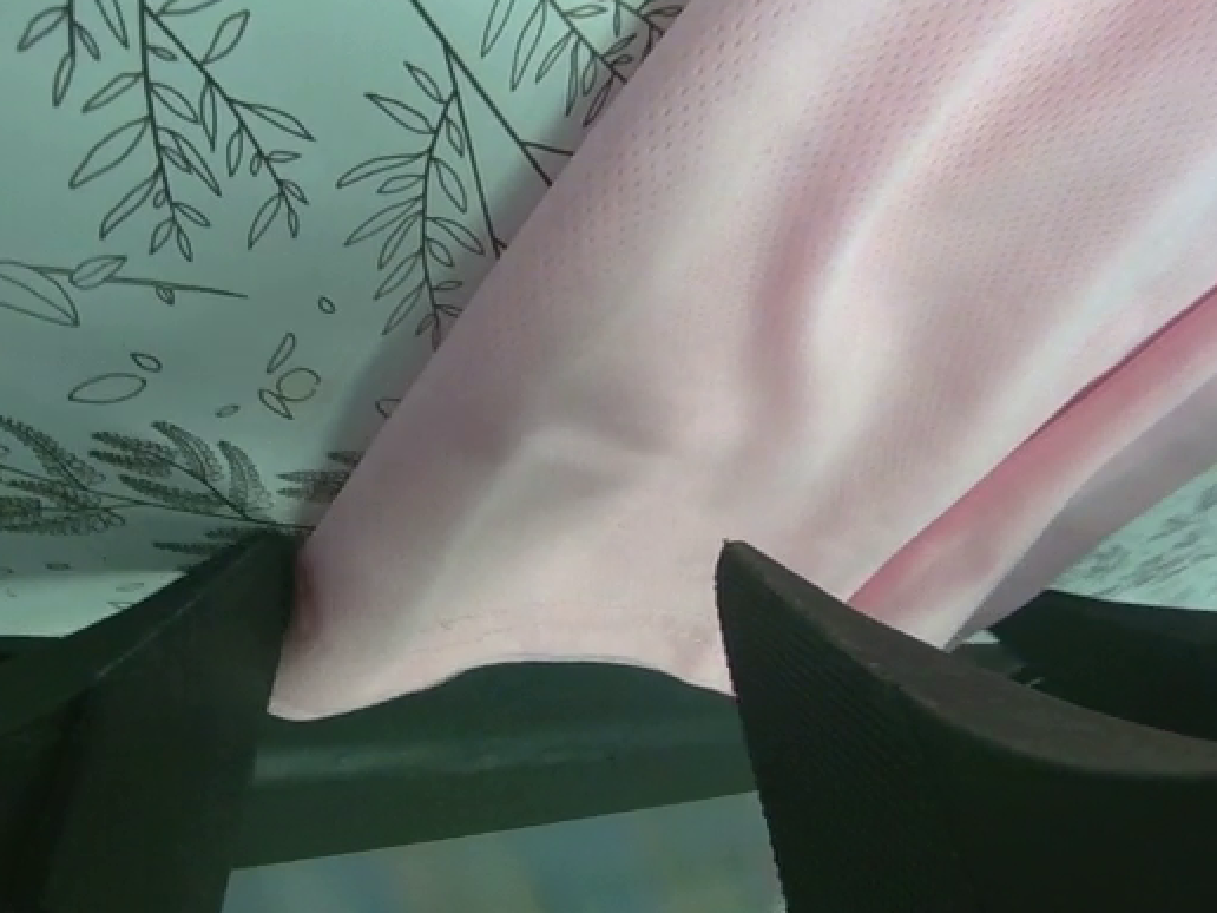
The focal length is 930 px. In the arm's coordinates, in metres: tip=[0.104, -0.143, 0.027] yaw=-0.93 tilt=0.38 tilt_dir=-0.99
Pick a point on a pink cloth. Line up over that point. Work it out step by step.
Pink cloth: at (916, 227)
Going straight down, the gripper lands at: (483, 537)
Error right in the image ≈ 0.074 m
Error up in the image ≈ 0.039 m
Image right, in the arm's axes = (cos(yaw), sin(yaw)) = (cos(-0.93), sin(-0.93)) = (0.598, -0.802)
Image up, in the arm's axes = (-sin(yaw), cos(yaw)) = (0.802, 0.598)
Move = error right × image right + error up × image up = 0.074 × (0.598, -0.802) + 0.039 × (0.802, 0.598) = (0.076, -0.036) m
Goal = tip + move = (0.104, -0.143) + (0.076, -0.036) = (0.180, -0.179) m
Length of the move = √(0.076² + (-0.036)²) = 0.084 m
Already lined up (within 0.02 m)? 0.084 ≥ 0.02, so no
